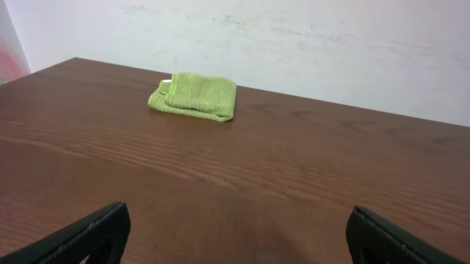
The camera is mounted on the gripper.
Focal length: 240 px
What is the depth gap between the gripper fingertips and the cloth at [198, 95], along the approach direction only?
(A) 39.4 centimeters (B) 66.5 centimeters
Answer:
A
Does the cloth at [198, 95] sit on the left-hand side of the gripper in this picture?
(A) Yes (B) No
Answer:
A
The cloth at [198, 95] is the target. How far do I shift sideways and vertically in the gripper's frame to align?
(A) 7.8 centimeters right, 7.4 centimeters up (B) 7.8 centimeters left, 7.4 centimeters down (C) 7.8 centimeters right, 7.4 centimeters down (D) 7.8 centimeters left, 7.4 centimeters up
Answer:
B
